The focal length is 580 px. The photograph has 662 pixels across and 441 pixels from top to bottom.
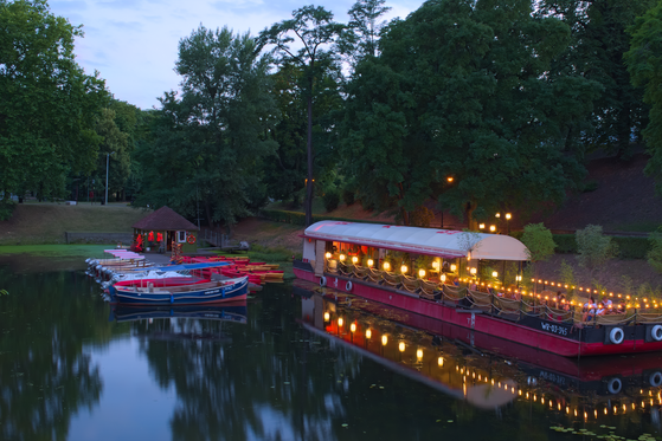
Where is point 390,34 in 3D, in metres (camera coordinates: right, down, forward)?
(4.25, -13.38, 41.47)

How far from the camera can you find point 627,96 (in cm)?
4171

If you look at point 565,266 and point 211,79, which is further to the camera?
point 211,79

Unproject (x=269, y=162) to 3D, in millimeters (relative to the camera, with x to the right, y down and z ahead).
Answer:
(-7161, -6744, 66893)

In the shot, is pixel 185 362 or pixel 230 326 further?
pixel 230 326

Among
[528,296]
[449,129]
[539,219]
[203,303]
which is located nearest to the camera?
[528,296]

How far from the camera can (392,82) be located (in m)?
37.7

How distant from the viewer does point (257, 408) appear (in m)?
15.8

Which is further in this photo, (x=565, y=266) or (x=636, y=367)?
(x=565, y=266)

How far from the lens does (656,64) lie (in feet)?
83.8

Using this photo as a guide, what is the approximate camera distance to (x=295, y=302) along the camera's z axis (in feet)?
105

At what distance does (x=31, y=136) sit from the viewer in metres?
53.2

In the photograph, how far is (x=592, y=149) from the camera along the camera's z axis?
1863 inches

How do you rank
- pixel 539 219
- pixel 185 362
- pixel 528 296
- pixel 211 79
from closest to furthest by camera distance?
pixel 185 362 < pixel 528 296 < pixel 539 219 < pixel 211 79

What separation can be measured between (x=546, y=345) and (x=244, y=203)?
48057 millimetres

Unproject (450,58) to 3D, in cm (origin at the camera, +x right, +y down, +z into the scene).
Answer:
(751, -1020, 3630)

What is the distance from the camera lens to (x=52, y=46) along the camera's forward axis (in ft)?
179

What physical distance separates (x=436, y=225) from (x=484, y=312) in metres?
25.1

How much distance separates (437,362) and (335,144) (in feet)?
98.6

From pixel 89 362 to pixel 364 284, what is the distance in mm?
16794

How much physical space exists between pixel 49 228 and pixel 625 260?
172 feet

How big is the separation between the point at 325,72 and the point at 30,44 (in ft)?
90.4

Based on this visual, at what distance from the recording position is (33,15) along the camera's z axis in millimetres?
53318
